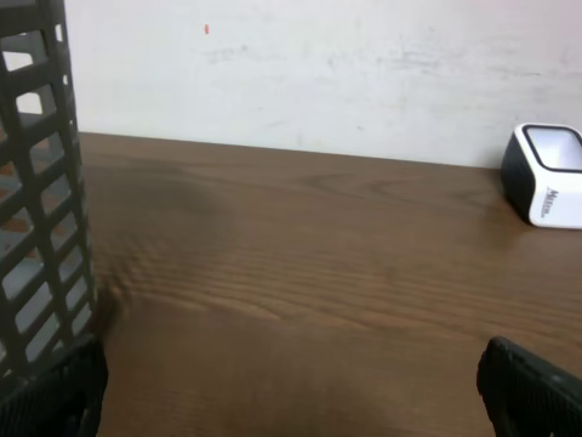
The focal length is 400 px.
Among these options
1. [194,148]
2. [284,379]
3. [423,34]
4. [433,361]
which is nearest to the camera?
[284,379]

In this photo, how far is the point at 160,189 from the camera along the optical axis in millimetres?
472

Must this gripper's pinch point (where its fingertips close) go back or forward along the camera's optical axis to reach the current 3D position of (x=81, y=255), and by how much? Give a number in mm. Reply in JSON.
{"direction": "forward", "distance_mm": 133}

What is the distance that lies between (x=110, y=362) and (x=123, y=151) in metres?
0.363

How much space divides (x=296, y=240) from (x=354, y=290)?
8.6 cm

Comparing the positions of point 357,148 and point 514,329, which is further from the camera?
point 357,148

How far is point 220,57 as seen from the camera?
1.730ft

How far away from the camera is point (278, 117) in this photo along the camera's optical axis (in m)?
0.567

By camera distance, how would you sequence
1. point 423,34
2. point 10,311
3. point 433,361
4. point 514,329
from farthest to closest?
point 423,34
point 514,329
point 433,361
point 10,311

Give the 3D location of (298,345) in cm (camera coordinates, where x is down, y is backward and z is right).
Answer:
(9.5, -29.5, 0.6)

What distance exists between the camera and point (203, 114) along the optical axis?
572mm

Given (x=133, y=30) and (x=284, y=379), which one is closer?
(x=284, y=379)

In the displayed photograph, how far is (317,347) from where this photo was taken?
0.294 m

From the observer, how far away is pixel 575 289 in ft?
1.222

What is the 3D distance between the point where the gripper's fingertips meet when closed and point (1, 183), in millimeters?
144

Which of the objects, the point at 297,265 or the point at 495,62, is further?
the point at 495,62

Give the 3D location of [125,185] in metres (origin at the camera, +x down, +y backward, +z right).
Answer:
(-0.041, -0.478, -0.202)

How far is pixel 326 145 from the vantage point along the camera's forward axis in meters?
0.585

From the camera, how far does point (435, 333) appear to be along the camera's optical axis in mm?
313

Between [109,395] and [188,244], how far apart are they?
0.164 meters

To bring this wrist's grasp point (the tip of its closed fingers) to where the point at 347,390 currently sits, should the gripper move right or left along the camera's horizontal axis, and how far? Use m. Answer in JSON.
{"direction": "right", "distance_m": 0.039}

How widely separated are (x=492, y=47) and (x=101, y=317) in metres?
0.539

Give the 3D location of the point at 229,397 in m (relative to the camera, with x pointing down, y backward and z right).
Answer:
(0.116, -0.255, -0.040)

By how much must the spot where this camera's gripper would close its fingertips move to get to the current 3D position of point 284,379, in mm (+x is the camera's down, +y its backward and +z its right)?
(76, -174, -3)

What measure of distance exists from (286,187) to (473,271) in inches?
9.22

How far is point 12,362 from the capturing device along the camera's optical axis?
17.8 centimetres

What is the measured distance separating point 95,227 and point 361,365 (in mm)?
294
